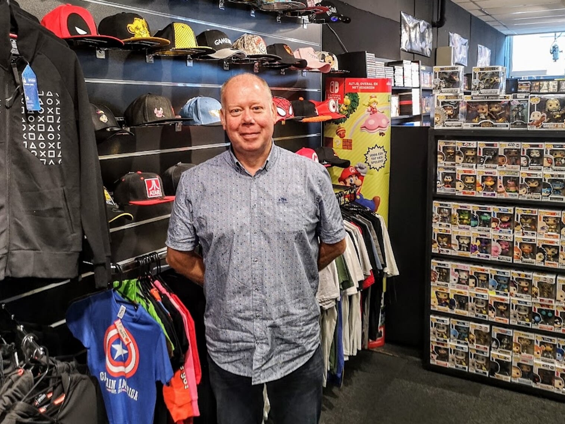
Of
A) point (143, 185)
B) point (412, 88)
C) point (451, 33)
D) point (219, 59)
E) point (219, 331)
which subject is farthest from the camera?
point (451, 33)

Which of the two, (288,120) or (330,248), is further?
(288,120)

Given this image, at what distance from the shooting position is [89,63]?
2516 mm

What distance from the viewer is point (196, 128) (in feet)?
10.5

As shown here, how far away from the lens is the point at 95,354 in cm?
220

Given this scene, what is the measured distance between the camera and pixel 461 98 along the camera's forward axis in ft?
11.2

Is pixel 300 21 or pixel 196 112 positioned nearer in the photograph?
pixel 196 112

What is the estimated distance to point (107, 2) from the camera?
2.59 m

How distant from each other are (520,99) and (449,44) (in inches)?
224

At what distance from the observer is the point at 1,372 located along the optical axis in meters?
1.93

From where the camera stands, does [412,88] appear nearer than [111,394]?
No

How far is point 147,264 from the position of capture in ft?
7.74

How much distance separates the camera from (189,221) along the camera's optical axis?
6.68 feet

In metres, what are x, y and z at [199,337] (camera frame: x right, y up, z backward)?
(-0.37, -0.55, -2.47)

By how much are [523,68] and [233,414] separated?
12.7m

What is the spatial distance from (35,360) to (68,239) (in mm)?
463

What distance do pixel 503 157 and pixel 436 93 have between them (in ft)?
1.93

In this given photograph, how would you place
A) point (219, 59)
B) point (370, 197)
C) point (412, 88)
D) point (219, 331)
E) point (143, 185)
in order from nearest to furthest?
point (219, 331), point (143, 185), point (219, 59), point (370, 197), point (412, 88)

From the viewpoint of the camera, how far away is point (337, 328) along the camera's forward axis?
3125 millimetres

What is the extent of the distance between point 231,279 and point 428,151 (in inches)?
80.4

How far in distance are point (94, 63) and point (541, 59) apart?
40.1 feet

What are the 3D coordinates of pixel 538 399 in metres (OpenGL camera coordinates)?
(1.58, -1.16, -3.35)

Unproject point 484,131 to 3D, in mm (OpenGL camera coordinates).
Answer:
(1239, 490, -3341)
